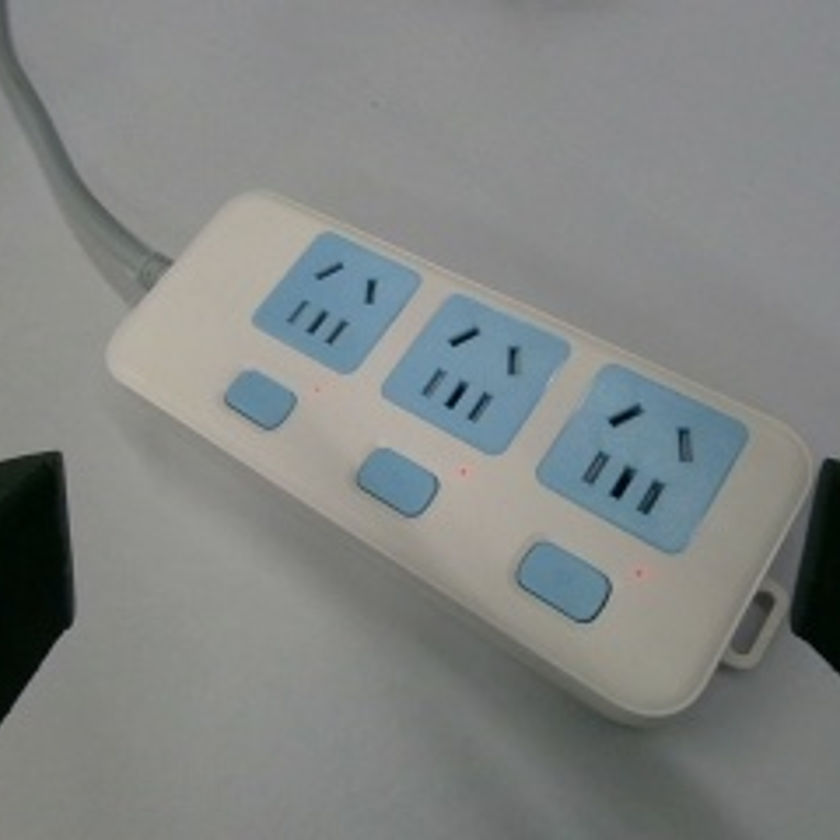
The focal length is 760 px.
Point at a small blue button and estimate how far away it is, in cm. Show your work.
Location: (397, 481)
Edges: (364, 462), (427, 500)
Span in the image = √((427 - 364)² + (500 - 462)²) = 74 px
Real span ≈ 1.7 cm
Distance = focal length × real span / span in the image = 760 × 1.7 / 74 = 17.5 cm
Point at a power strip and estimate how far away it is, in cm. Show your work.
Location: (568, 484)
Edges: (395, 557), (555, 323)
Span in the image = √((555 - 395)² + (557 - 323)²) = 283 px
Real span ≈ 6.7 cm
Distance = focal length × real span / span in the image = 760 × 6.7 / 283 = 18.0 cm
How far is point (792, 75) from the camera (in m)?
0.23
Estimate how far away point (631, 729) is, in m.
0.17
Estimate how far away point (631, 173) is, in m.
0.23
